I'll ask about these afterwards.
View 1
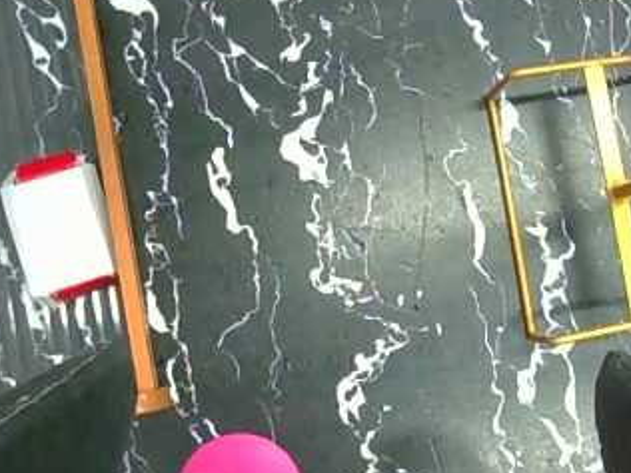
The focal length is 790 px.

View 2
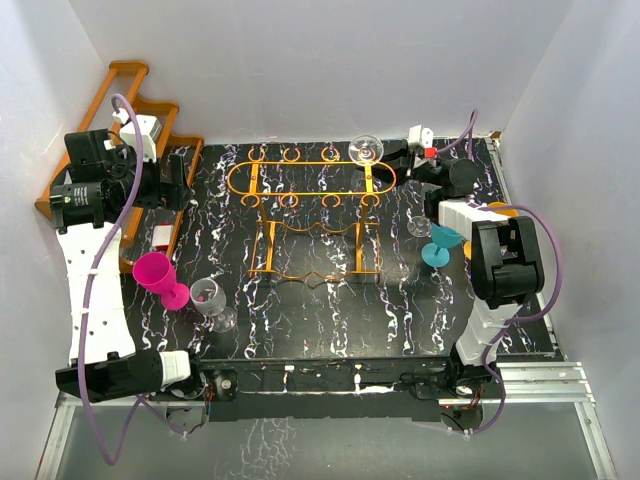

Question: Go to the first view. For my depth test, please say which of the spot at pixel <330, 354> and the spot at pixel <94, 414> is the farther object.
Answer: the spot at pixel <330, 354>

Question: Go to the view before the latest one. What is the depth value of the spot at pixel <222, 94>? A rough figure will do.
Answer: 478 millimeters

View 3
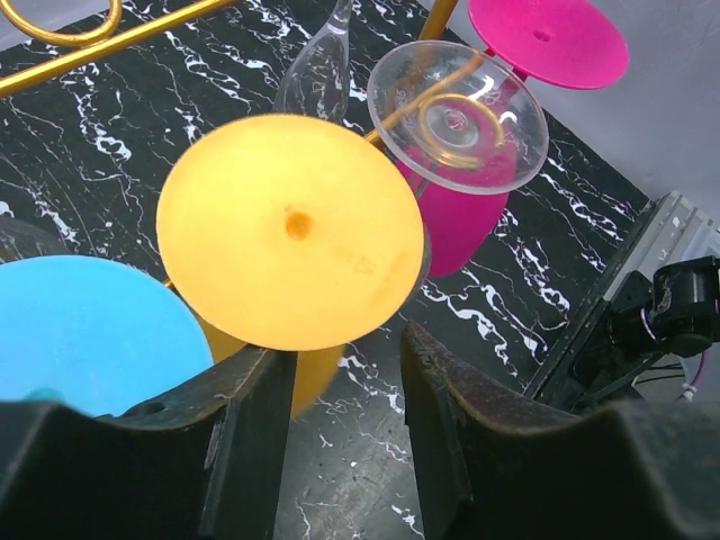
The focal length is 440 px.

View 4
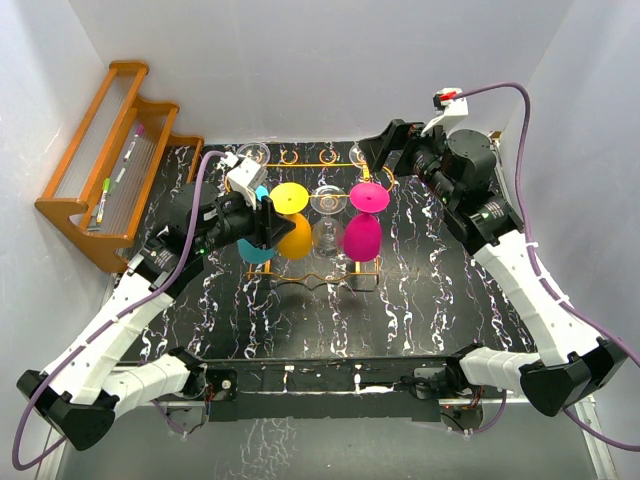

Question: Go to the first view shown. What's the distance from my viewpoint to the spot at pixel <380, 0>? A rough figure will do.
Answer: 482 millimeters

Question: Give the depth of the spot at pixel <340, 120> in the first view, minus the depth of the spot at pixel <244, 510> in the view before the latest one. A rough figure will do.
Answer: 396 millimeters

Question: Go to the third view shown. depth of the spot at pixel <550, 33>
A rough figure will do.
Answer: 196 millimeters

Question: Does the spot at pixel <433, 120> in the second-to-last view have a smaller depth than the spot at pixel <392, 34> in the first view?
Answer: yes

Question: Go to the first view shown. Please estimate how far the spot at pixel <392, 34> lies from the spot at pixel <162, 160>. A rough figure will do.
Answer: 158 millimeters

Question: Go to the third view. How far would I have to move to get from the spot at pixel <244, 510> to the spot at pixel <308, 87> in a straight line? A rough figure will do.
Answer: 281 millimeters

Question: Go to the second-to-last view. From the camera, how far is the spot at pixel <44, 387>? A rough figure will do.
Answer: 96 millimeters

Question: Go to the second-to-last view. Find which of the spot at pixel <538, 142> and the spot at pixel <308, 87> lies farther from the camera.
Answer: the spot at pixel <308, 87>

